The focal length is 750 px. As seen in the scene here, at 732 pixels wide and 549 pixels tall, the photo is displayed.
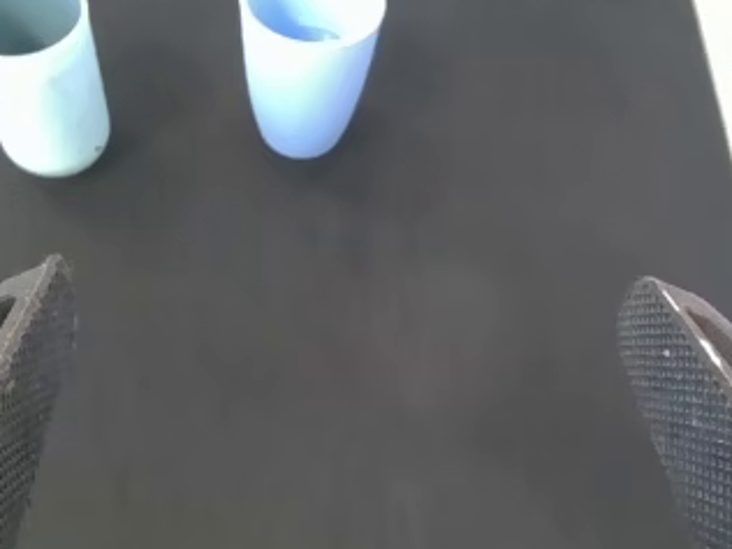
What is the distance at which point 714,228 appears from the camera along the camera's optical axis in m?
0.49

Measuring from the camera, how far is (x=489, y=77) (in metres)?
0.54

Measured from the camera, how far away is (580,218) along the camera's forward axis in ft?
1.59

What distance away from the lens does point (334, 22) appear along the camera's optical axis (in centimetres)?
44.8

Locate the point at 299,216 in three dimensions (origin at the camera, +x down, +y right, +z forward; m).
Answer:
(-0.035, -0.041, 0.460)

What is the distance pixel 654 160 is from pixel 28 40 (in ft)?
1.31

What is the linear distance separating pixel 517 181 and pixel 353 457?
215mm

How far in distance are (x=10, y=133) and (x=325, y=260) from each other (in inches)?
7.58

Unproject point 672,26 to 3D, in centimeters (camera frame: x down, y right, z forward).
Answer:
(-18.2, 22.6, 59.5)

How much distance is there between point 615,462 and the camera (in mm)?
401

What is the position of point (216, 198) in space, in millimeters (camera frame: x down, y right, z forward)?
(-46, -92, 460)

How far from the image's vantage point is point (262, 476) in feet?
1.22

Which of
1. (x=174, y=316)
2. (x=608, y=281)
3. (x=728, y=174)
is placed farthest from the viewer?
(x=728, y=174)

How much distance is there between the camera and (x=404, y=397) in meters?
0.41

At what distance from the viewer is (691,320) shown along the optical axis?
0.11 m

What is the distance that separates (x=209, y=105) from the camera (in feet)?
1.64

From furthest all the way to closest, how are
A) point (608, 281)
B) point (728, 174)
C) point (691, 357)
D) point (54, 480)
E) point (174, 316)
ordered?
point (728, 174), point (608, 281), point (174, 316), point (54, 480), point (691, 357)

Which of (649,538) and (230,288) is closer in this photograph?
(649,538)

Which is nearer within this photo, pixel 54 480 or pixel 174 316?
pixel 54 480

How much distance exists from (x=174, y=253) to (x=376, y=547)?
20.1 cm

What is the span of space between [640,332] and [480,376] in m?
0.29

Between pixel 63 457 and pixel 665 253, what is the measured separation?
369mm
